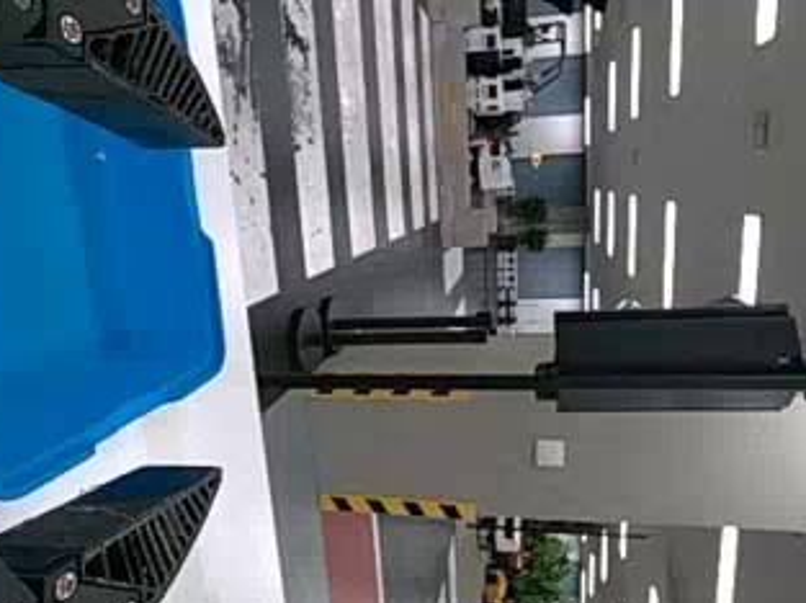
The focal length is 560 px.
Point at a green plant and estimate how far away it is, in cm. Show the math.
Pixel: (536, 578)
Endpoints: (516, 577), (562, 577)
Size in the image = 562 - 516 = 46 px
True size ~ 69.9 cm
Distance from the camera = focal length * true size / size in the image = 560 * 69.9 / 46 = 851.0 cm
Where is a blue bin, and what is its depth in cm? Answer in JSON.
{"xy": [88, 297], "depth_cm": 44.1}
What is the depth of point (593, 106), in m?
9.672
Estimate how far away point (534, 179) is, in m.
10.409
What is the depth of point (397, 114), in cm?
462.4
